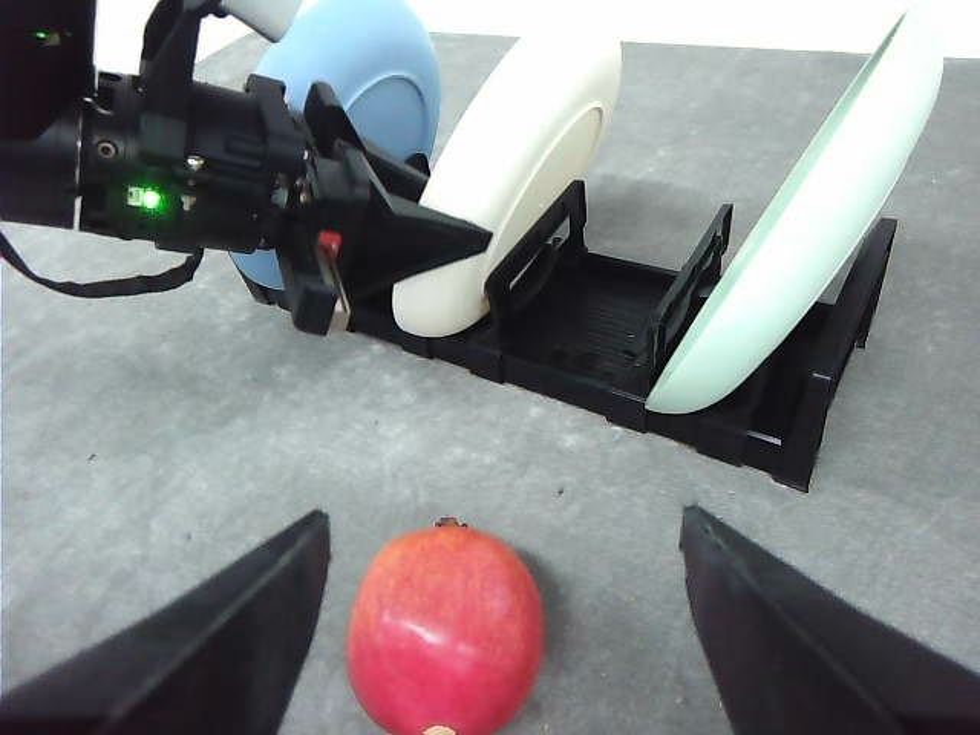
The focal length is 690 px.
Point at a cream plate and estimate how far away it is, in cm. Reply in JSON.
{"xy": [521, 152], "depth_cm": 30.7}
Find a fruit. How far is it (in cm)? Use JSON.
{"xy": [443, 637], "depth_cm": 24.5}
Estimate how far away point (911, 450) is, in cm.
33.8
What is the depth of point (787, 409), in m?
0.33
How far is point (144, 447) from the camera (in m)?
0.43
